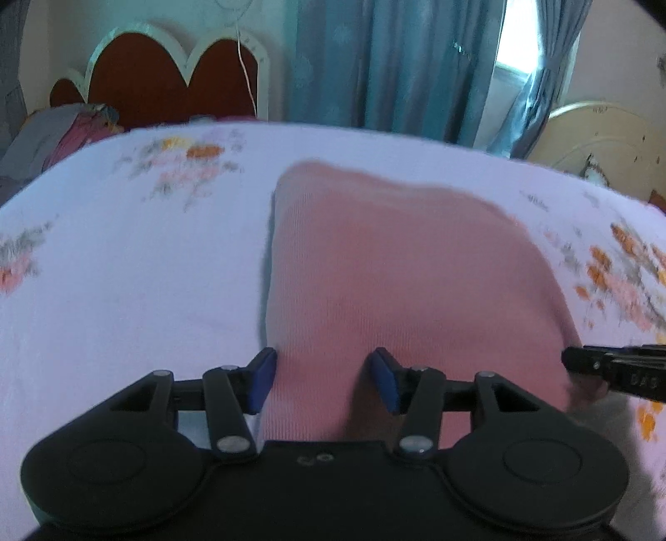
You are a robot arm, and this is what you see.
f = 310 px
Query: Let me know whether the red scalloped headboard at (166, 79) is farther from the camera than 30 in.
Result: yes
Query: At what distance from the camera does the white floral sheet at (124, 271) appear (inches)? Just the number.
Result: 9.5
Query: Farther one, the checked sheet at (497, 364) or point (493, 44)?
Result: not visible
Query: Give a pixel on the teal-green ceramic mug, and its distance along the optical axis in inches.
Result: can't see any teal-green ceramic mug
